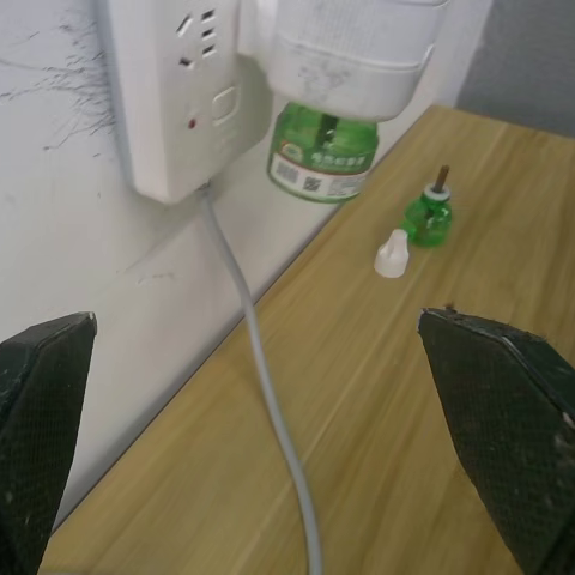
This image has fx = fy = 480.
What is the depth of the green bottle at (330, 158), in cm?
20.6
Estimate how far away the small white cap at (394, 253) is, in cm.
38.4
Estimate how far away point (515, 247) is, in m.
0.443
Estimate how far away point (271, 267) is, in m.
0.398
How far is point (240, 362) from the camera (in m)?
0.363
